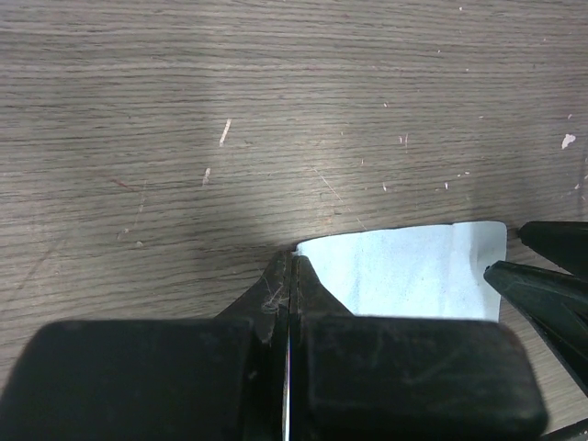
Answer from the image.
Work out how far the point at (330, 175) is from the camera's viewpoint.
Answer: 15.1 centimeters.
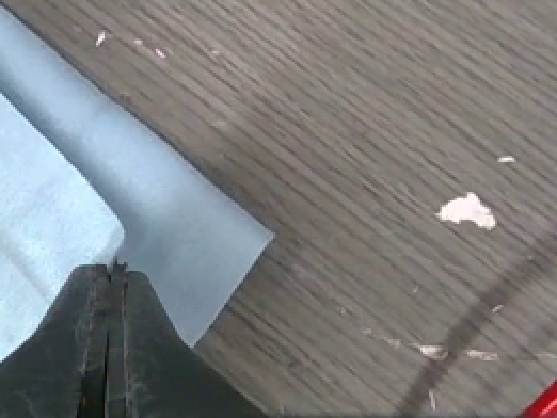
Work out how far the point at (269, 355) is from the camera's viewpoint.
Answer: 17.2 centimeters.
